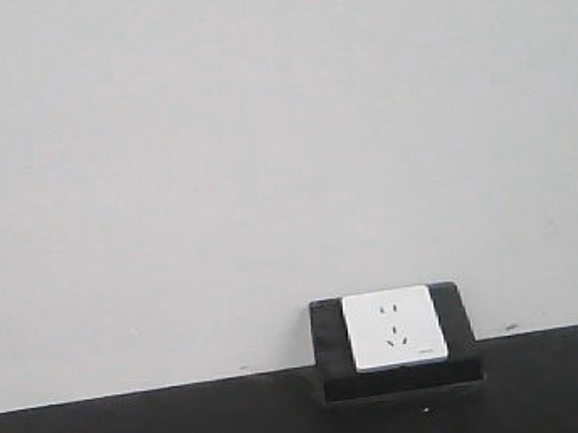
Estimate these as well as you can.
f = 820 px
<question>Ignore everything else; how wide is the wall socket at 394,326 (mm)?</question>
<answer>87 mm</answer>
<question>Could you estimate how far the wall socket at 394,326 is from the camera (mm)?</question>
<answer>768 mm</answer>
